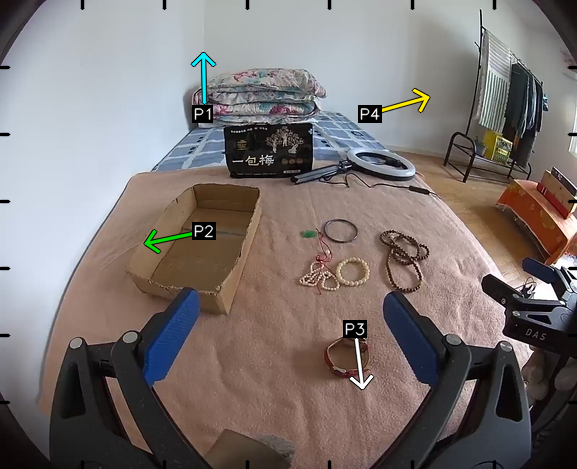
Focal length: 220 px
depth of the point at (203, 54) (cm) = 114.6
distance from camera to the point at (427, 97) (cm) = 148.0
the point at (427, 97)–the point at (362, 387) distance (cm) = 220.4
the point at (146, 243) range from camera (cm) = 32.3
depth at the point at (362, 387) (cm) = 21.5
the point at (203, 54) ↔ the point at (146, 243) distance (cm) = 155.2
